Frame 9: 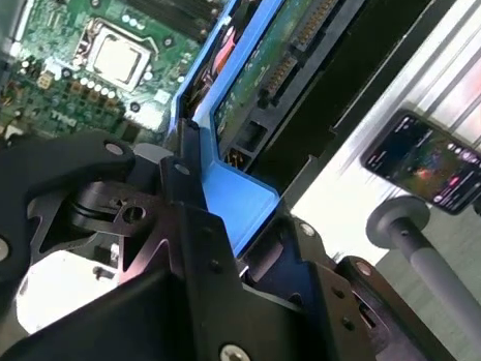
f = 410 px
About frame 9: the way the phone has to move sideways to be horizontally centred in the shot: left.
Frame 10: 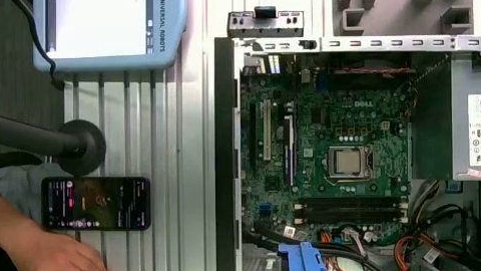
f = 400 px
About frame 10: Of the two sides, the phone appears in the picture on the left.
